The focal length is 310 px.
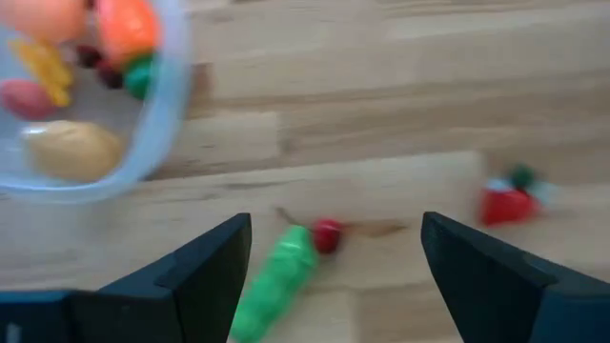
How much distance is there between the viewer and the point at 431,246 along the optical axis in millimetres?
99

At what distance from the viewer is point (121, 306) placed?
0.044 metres

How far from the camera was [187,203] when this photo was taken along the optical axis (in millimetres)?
235

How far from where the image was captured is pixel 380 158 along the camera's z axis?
0.227 metres

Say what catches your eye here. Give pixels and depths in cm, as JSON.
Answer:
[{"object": "small red cherry", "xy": [326, 234], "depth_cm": 20.8}, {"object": "green pepper", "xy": [277, 282], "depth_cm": 19.7}, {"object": "red strawberry", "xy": [504, 202], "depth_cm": 19.4}]

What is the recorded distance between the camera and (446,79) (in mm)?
228

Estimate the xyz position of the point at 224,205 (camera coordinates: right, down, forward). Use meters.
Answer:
(-0.062, 0.024, 0.232)

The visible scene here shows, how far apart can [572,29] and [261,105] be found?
0.236 m

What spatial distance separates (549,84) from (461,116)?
0.068 m

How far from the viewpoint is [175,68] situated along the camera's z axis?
227mm

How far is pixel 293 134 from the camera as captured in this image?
23.3 cm

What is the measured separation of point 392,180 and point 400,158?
1.7 cm

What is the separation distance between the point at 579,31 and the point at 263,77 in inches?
9.26

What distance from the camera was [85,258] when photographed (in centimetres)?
23.9

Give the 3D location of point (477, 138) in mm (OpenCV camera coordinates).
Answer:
(124, -25, 223)
